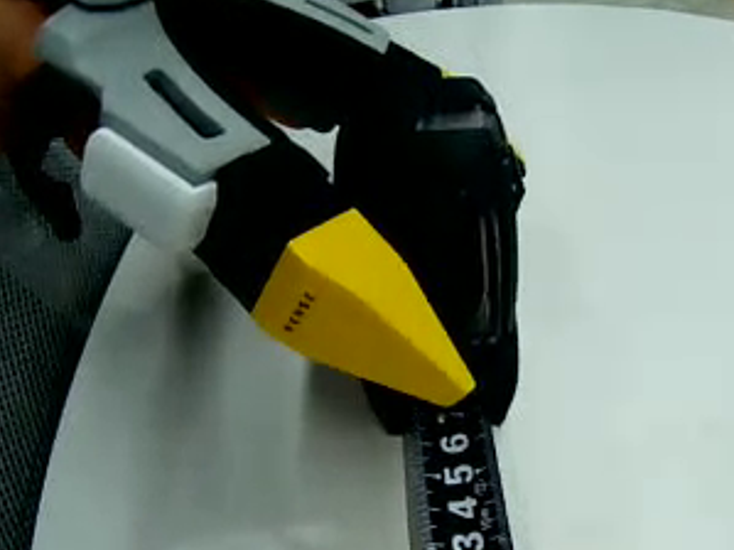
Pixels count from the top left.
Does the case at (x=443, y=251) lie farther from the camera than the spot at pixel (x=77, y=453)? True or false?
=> False
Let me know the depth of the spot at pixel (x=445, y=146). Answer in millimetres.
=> Approx. 115 millimetres
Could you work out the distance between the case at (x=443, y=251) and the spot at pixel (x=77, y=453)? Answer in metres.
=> Approx. 0.159 metres
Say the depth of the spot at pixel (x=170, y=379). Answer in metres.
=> Approx. 0.188 metres
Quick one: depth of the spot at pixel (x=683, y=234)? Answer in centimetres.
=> Approx. 19.1 centimetres
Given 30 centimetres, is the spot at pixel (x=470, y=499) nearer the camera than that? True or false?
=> True
